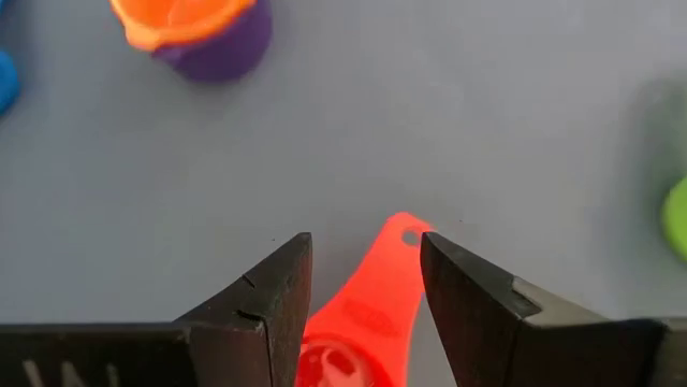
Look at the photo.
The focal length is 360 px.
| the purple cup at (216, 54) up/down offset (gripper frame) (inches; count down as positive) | -2.3 |
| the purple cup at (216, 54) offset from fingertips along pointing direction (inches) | 4.5 |
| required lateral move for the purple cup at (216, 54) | left |
